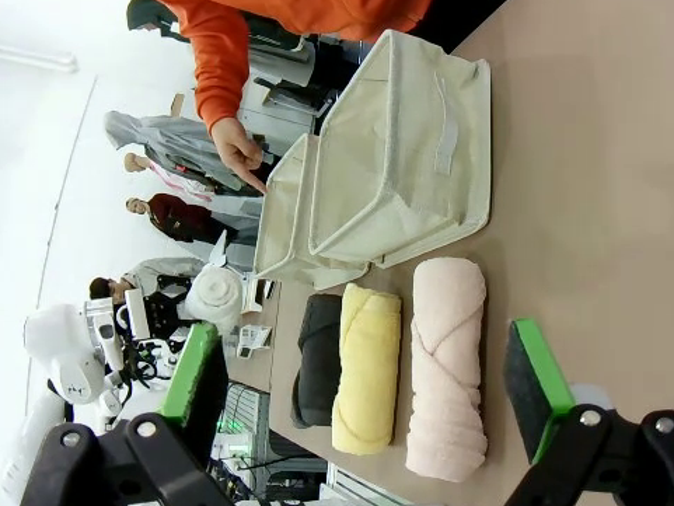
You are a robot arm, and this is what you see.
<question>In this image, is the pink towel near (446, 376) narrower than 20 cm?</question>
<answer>yes</answer>
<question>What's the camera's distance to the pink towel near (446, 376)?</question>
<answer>roughly 45.5 cm</answer>
